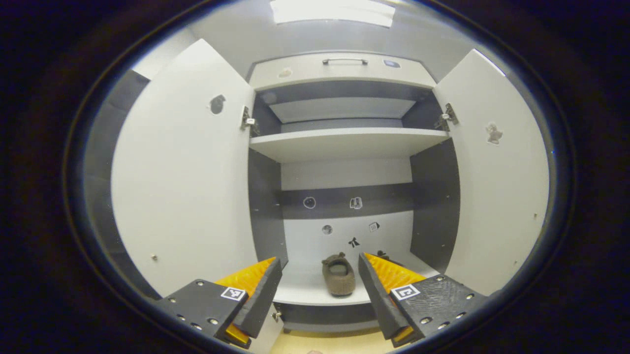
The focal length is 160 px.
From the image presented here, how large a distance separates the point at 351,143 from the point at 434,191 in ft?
1.084

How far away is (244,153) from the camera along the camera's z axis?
1.005 ft

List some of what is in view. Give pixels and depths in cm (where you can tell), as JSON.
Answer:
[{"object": "brown fuzzy shoe", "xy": [337, 274]}, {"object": "handle", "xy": [345, 62], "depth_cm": 30.2}, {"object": "shoe cabinet", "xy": [345, 142], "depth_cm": 35.5}]

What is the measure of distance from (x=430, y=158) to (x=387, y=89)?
27.9 cm

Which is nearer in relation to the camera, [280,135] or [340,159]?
[280,135]

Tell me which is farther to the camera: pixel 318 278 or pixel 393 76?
pixel 318 278

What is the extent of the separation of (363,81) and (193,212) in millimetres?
463

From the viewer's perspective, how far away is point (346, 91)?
0.365m

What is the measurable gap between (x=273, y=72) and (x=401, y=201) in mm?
655

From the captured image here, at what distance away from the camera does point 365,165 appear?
564 mm

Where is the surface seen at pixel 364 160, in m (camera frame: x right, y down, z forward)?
(0.184, -0.078, 0.565)

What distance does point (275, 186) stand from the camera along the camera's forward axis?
0.517 metres

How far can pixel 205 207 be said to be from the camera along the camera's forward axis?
0.606 ft

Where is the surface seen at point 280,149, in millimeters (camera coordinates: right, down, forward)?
(-89, -85, 382)

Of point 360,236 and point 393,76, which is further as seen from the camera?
point 360,236

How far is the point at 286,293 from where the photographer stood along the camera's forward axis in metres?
0.345

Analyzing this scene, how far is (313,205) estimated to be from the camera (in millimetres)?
565

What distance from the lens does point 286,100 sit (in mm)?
402
